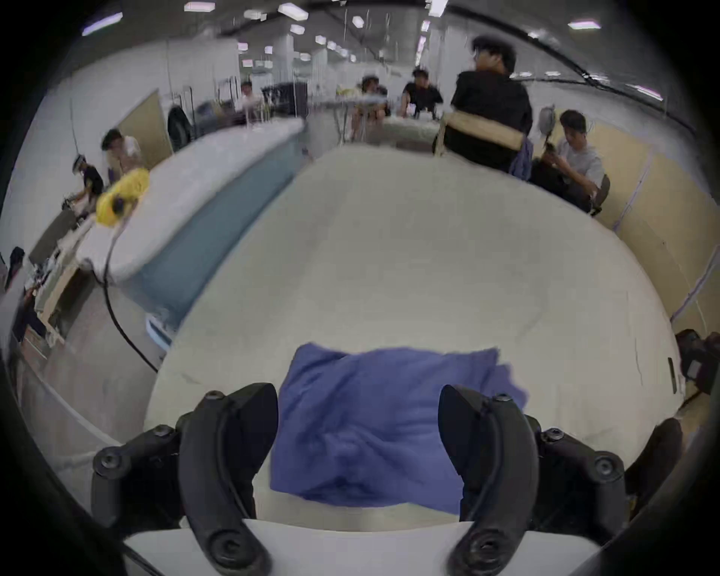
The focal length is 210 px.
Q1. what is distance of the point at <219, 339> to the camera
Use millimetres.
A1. Relative to the camera, the point at <219, 339> sits at a depth of 257 mm.

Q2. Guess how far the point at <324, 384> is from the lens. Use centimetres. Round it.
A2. The z-distance from the camera to the point at <324, 384> is 19 cm.

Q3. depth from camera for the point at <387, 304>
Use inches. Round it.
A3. The point at <387, 304> has a depth from the camera of 12 in.

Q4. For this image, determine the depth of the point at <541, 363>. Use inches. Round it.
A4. From the lens, the point at <541, 363> is about 10 in away.

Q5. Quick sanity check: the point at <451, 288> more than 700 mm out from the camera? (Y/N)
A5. N

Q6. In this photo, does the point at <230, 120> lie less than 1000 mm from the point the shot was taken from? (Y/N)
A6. N

